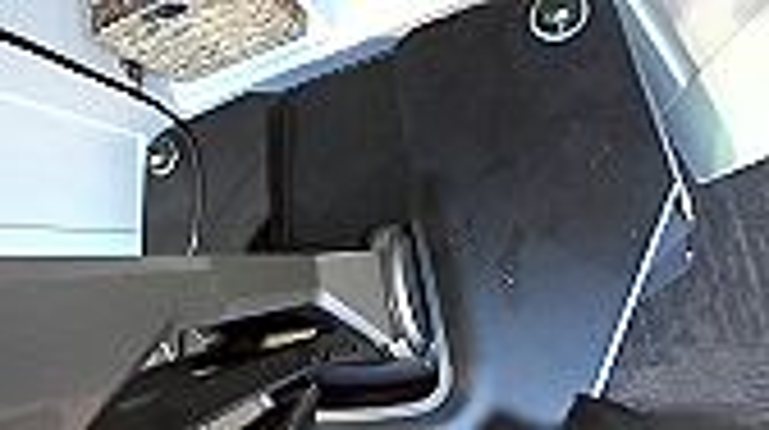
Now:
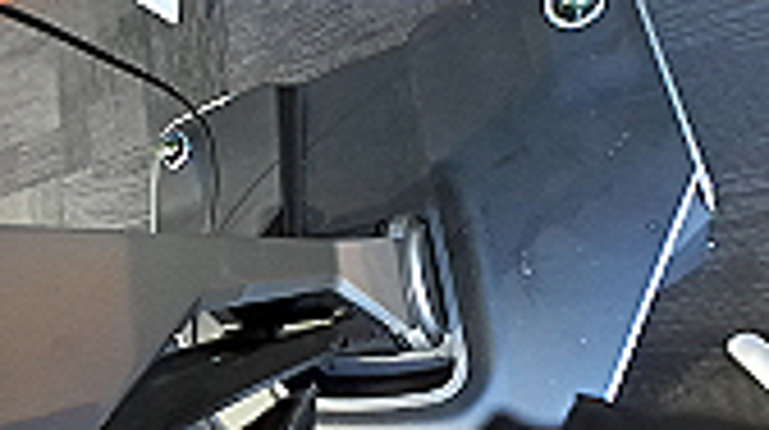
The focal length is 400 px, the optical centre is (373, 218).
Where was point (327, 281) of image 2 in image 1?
[309, 295]
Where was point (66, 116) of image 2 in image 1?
hidden
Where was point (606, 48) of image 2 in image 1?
[587, 61]
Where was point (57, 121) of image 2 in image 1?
hidden
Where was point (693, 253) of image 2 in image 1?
[675, 262]
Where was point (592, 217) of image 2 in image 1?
[575, 227]
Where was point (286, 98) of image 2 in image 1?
[273, 106]
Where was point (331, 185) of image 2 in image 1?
[318, 194]
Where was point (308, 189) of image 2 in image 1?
[295, 198]
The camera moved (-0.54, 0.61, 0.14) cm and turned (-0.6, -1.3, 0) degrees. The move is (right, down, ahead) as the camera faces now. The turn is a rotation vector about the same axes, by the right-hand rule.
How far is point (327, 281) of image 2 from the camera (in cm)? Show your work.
Same point in image 1: (309, 295)
Lens distortion: small
Corrected for the turn = (309, 295) rotated by (0.6, 1.3, 0) degrees = (318, 290)
Disparity in x = 318 − 327 = -9 px, too small to triangulate
Estimated depth ≈ 24.7 cm
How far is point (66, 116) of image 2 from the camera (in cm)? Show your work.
Same point in image 1: hidden, so can't triangulate
Estimated depth ≈ 113.0 cm
